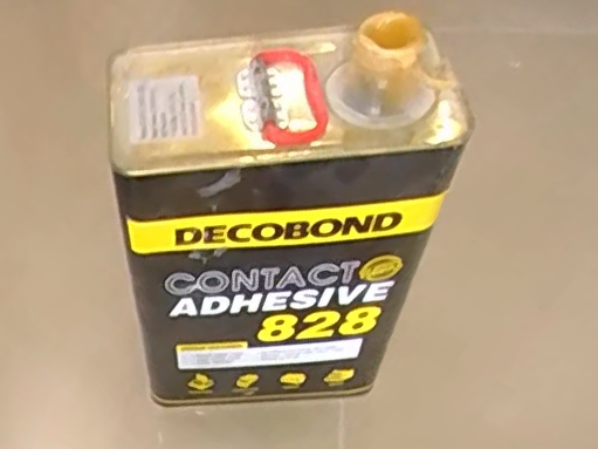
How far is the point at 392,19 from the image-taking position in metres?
0.351

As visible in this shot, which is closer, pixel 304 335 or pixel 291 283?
pixel 291 283

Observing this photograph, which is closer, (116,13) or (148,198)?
(148,198)

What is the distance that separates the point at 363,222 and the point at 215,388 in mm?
181

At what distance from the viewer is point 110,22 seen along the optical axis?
76.6 centimetres

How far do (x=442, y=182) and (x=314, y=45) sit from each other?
0.321 feet

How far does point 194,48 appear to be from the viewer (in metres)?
0.387

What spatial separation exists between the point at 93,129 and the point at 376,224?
43.9 cm

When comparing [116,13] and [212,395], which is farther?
[116,13]

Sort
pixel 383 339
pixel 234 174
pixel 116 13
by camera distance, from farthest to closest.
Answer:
1. pixel 116 13
2. pixel 383 339
3. pixel 234 174

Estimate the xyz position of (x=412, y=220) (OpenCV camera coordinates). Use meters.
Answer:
(0.054, 0.000, 0.383)

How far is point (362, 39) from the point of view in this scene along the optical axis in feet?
1.136

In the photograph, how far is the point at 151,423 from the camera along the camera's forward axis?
0.495 meters

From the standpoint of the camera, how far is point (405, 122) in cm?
35.9

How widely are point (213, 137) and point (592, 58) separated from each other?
1.971ft

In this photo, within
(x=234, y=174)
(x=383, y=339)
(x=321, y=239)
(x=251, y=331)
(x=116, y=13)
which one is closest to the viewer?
(x=234, y=174)

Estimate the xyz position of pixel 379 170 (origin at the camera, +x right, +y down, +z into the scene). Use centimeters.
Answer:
(3.4, -2.3, 35.0)

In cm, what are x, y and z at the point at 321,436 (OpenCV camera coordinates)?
(1.6, 15.2, 51.4)

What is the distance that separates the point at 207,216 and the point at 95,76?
0.441 metres

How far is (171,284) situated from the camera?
39.2 centimetres

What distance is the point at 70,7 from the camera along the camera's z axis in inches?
30.67

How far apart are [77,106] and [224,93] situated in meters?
0.424

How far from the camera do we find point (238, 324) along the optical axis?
1.398 ft
